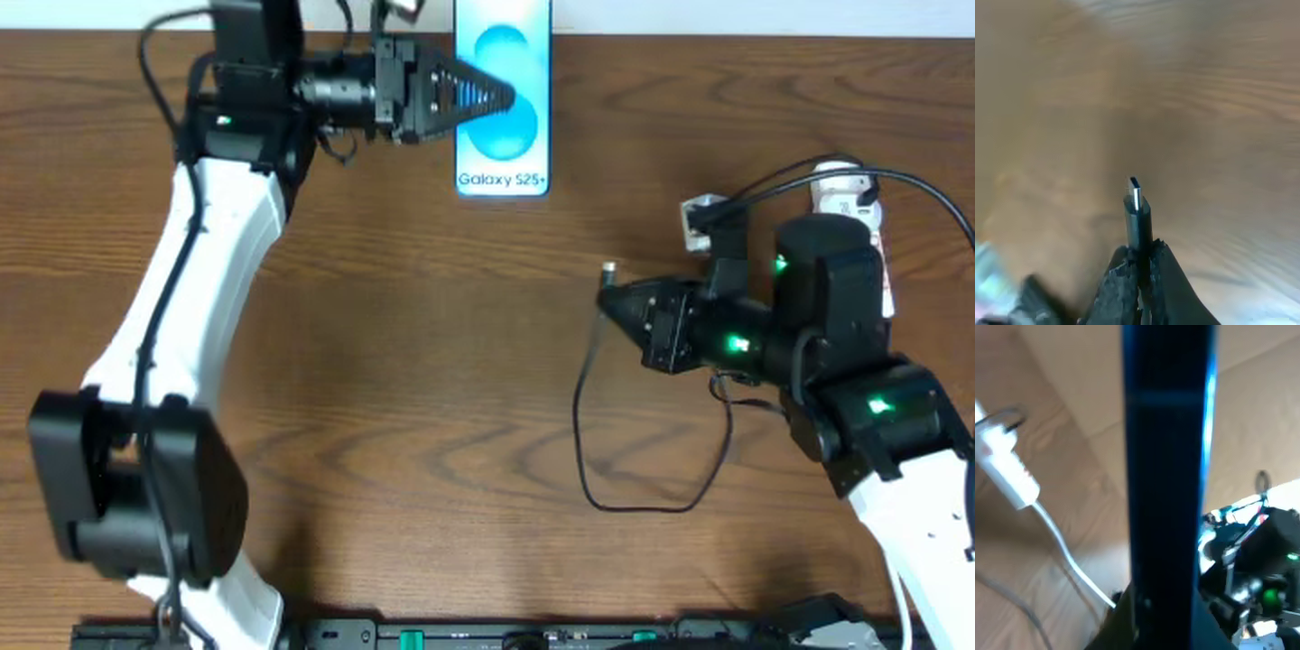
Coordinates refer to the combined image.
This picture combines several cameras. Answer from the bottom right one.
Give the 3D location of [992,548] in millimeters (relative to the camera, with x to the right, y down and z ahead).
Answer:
(-229, 97, 487)

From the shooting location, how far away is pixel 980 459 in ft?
1.723

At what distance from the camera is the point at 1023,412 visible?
712 mm

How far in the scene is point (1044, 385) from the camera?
2.827 ft

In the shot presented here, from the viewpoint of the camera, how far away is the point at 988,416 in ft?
1.966

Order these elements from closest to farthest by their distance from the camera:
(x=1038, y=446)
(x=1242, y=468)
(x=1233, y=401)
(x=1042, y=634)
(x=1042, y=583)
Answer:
(x=1042, y=634) → (x=1042, y=583) → (x=1038, y=446) → (x=1233, y=401) → (x=1242, y=468)

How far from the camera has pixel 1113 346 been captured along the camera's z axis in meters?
0.825

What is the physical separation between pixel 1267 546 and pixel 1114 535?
0.631 metres

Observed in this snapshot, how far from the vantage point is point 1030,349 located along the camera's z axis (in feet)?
2.848

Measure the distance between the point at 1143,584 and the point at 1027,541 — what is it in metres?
0.548

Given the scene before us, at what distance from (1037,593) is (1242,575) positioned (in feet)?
1.231

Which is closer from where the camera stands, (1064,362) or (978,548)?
(978,548)

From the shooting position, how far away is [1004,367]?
0.715 m

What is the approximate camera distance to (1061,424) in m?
0.857

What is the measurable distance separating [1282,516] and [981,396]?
59.2cm

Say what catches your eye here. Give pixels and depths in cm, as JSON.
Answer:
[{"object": "socket", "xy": [1008, 473], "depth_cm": 54.8}, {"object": "phone", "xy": [1166, 460], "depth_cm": 5.0}]

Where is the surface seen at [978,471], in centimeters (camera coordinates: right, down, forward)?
(-26.9, -2.7, 52.2)
